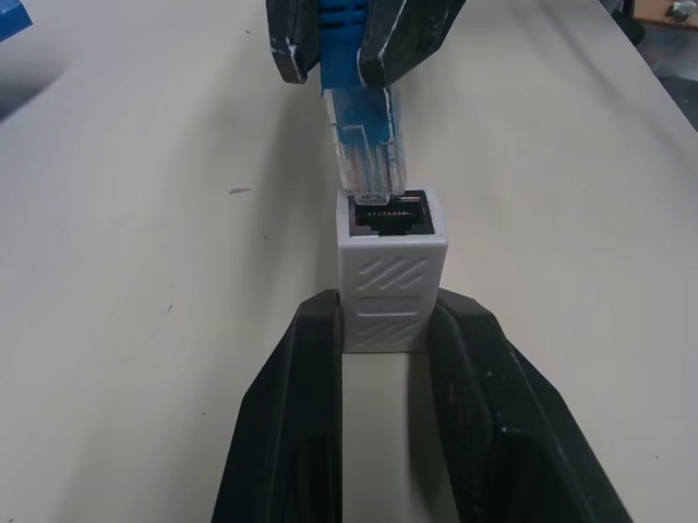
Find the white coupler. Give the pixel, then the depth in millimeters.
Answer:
[389, 274], 82 millimeters

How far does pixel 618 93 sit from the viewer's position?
0.575 feet

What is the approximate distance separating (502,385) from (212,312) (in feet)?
0.233

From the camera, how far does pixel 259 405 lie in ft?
0.211

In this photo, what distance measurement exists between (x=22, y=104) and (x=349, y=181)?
0.170 metres

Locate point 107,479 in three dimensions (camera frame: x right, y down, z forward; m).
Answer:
(-0.047, 0.042, 0.083)

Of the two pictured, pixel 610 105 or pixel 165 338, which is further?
pixel 610 105

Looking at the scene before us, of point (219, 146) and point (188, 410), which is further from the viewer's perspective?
point (219, 146)

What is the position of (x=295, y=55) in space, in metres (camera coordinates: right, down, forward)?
(-0.009, -0.033, 0.068)

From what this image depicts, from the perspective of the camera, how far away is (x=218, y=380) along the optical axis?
95mm

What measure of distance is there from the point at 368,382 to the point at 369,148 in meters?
0.050

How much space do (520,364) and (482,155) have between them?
9.6cm

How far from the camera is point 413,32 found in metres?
0.068

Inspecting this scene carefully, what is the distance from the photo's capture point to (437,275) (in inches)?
3.24

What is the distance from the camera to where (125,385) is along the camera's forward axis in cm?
9.5

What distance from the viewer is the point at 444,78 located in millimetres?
180

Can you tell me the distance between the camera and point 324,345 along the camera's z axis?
7.1 cm

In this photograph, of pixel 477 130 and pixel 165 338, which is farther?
pixel 477 130
